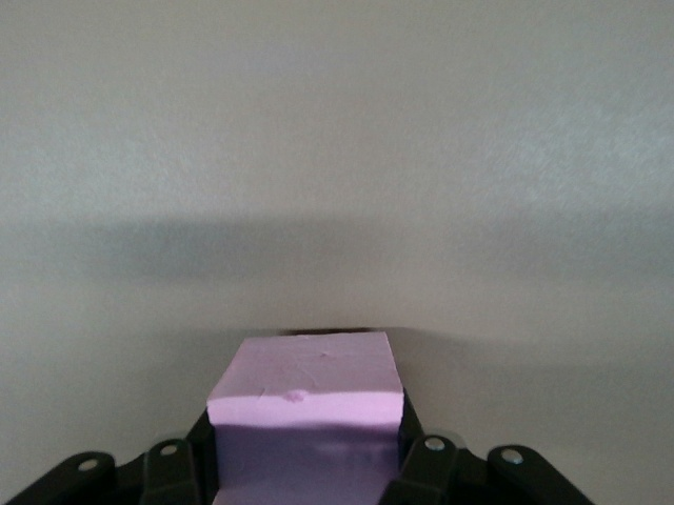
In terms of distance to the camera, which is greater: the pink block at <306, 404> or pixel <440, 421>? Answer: Pixel <440, 421>.
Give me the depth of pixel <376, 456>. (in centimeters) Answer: Approximately 12.1 centimeters.
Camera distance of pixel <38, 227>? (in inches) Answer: Approximately 8.0 inches.
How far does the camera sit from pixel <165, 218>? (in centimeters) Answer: Approximately 19.5 centimeters.
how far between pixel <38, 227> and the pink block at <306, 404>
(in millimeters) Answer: Approximately 176 millimeters.
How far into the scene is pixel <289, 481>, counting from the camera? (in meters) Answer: Approximately 0.121 meters.
